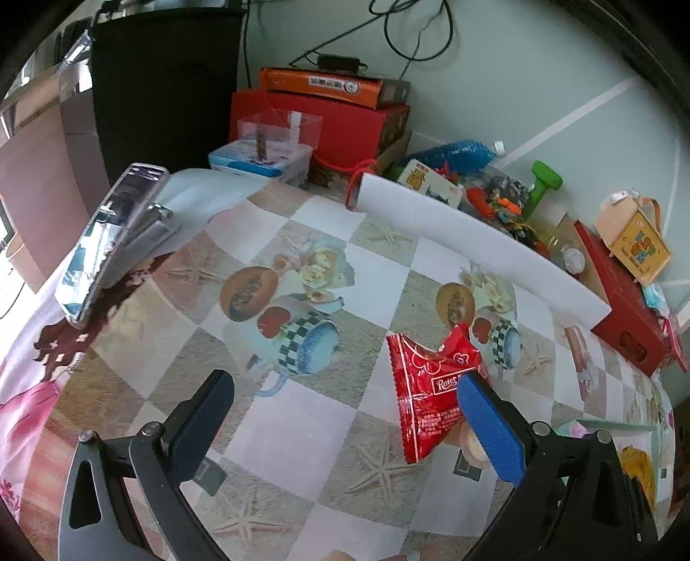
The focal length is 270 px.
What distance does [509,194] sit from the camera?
0.409m

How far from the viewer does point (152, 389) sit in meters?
0.135

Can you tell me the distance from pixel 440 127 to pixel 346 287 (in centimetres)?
47.3

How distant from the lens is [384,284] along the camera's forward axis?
22.4 centimetres

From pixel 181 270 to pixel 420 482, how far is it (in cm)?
22.9

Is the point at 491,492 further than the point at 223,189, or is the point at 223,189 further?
the point at 223,189

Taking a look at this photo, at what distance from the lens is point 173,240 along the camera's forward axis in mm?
223

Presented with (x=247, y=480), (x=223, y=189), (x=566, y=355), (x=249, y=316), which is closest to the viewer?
(x=247, y=480)

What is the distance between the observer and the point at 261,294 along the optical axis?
20.0 centimetres

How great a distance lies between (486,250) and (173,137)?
51.1cm

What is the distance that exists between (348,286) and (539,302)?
22.9cm

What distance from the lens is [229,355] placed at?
166mm

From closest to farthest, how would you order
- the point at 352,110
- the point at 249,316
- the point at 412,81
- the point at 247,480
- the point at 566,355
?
the point at 247,480, the point at 249,316, the point at 566,355, the point at 352,110, the point at 412,81

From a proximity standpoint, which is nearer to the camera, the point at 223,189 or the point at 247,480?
the point at 247,480

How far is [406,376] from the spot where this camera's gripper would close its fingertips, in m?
0.037

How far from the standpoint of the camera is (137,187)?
0.179 meters

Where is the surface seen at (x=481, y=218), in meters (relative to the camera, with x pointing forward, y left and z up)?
(0.383, -0.227, 0.130)

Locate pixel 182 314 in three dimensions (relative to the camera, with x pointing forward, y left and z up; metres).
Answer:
(0.170, 0.120, -0.013)

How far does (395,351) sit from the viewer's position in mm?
145

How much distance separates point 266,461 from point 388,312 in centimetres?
14.2

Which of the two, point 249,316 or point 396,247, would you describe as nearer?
point 249,316

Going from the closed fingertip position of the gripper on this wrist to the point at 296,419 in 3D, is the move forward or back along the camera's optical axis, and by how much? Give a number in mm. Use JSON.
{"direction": "forward", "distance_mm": 20}

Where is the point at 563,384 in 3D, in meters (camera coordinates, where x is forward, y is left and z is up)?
(0.192, -0.226, -0.090)

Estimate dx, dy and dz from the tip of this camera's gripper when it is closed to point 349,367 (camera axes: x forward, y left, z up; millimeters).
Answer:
(48, -4, -13)

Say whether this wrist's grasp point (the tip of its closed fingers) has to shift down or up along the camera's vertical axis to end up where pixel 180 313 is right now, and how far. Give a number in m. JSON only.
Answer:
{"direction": "up", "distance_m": 0.023}

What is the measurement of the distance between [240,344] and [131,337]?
81 millimetres

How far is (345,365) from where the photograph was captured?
0.179 metres
